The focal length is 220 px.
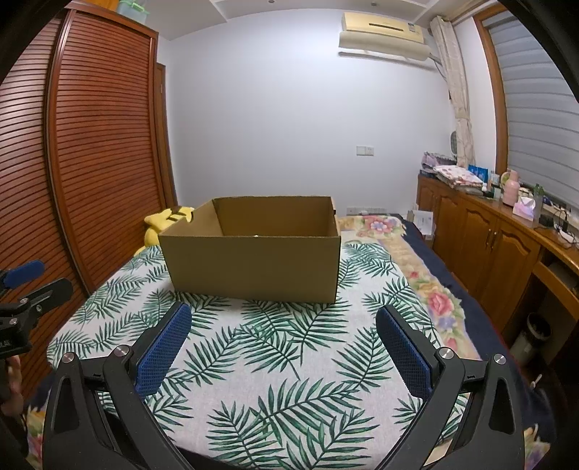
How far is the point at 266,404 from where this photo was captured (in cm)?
20.0

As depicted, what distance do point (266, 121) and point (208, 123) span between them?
1.898ft

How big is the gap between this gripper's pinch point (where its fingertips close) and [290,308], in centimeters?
23.2

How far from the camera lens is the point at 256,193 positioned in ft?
7.08

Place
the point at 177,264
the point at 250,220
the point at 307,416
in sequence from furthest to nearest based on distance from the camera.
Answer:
the point at 250,220 > the point at 177,264 > the point at 307,416

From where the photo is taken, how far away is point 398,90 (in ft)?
5.14

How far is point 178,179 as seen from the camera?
2.15 m

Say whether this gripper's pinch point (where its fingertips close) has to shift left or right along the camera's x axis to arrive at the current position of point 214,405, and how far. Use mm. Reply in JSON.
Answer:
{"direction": "left", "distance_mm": 81}

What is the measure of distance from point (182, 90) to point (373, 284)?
7.912 ft

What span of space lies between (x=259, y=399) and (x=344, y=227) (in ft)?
3.91

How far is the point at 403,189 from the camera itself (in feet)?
6.51

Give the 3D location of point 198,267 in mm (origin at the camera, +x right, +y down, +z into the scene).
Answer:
(-144, 47, 359)

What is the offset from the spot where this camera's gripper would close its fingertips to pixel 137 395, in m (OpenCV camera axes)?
(-0.046, 0.011, -0.085)

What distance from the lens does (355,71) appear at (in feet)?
5.08

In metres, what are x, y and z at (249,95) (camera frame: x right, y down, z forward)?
(-0.314, -1.339, 1.744)

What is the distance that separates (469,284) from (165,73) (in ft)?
10.46

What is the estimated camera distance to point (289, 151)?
1.96 m

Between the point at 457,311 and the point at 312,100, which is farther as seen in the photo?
the point at 312,100

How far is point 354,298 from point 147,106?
1.37 meters

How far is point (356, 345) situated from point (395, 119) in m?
2.15

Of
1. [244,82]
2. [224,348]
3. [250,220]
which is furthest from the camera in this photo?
[244,82]

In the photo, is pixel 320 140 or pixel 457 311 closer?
pixel 457 311

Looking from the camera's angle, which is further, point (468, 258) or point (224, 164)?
point (224, 164)

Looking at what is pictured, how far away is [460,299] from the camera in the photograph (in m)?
0.63

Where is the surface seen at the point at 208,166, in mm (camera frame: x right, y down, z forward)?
(-751, -734, 2075)

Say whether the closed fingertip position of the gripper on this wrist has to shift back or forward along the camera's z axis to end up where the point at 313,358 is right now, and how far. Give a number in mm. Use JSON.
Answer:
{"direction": "forward", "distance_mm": 130}

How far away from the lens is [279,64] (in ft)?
5.21
